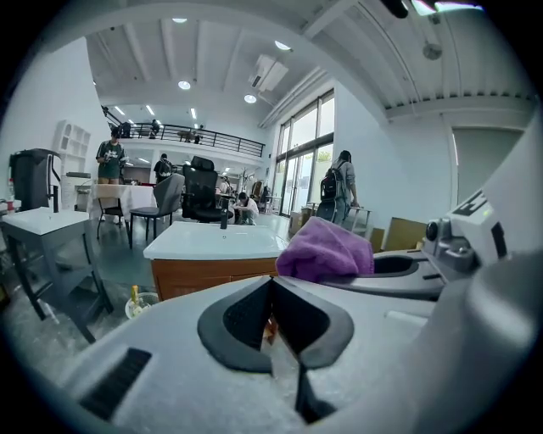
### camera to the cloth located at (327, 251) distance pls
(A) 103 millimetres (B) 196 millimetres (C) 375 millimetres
(A)

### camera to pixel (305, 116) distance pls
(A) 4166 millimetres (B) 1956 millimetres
(A)

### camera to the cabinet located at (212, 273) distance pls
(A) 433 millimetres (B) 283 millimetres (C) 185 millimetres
(A)

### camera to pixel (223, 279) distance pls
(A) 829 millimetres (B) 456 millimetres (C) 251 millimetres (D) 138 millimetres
(B)

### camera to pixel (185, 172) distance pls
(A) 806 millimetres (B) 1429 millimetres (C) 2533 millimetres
(B)

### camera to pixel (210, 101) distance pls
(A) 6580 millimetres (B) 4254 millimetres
(B)

